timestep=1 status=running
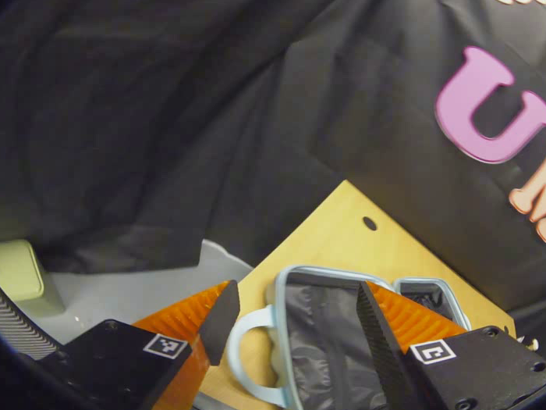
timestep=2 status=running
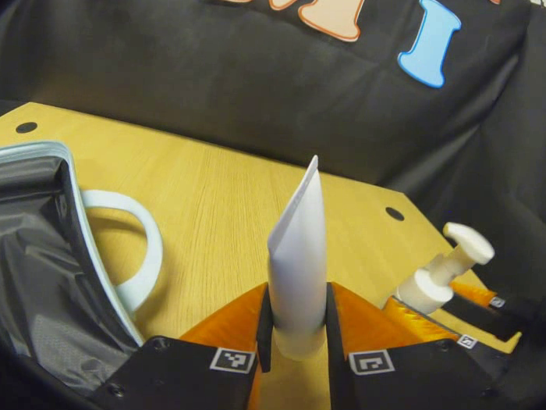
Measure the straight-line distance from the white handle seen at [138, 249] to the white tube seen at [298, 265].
approx 21.2 centimetres
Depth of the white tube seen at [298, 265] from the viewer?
Approximately 9.8 centimetres.
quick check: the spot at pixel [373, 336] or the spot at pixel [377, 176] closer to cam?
The spot at pixel [373, 336] is closer.
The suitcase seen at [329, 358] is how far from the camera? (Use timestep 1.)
25.8 centimetres or so.
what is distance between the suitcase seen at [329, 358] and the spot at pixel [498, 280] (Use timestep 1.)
Approximately 78.9 centimetres.
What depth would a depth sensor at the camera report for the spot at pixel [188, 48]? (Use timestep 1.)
Roughly 38.6 centimetres from the viewpoint.
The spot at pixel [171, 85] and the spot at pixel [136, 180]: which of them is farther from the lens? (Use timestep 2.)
It would be the spot at pixel [171, 85].
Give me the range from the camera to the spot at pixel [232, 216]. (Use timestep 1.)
The spot at pixel [232, 216] sits about 101.0 centimetres away.
